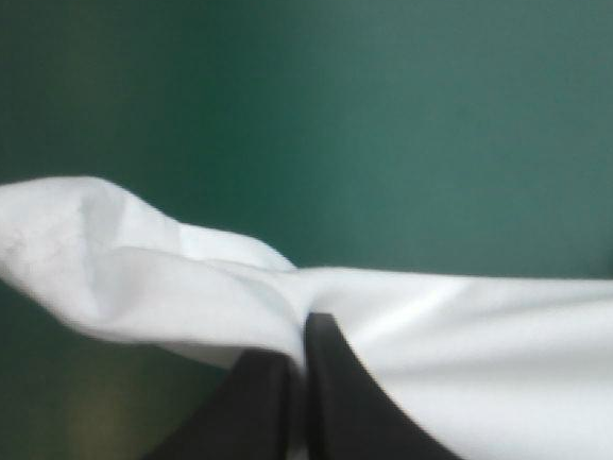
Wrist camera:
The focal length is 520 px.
By my estimate, point (x=155, y=425) is 0.22 meters from the camera.
A straight line from point (x=238, y=389) to point (x=40, y=405) would be 0.18 meters long.
Relative to the camera, point (x=238, y=389) sits at a depth of 0.08 meters.
Along the camera's viewing axis, point (x=108, y=80) is 0.24 meters out.
The camera sees point (x=450, y=203) at a depth of 0.23 meters.
The estimated depth of point (x=89, y=148) from the camera is 0.24 meters.
In camera coordinates, point (x=353, y=69) has a depth of 0.24 meters.
